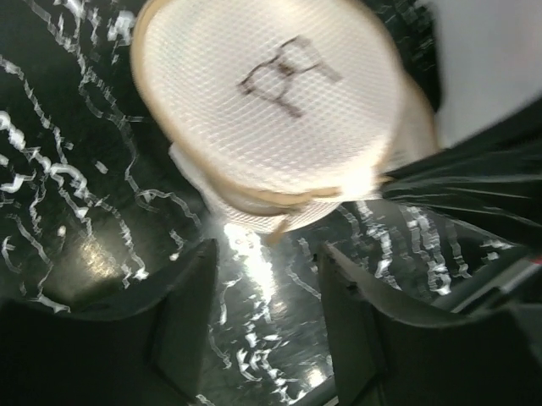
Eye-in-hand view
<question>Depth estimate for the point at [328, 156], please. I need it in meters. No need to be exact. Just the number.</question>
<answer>0.17</answer>
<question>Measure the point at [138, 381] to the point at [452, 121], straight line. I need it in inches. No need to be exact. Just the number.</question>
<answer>14</answer>
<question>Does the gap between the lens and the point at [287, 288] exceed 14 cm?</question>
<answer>Yep</answer>
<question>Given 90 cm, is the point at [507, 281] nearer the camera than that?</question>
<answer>Yep</answer>
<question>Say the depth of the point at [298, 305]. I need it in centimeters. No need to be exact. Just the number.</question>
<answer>33</answer>
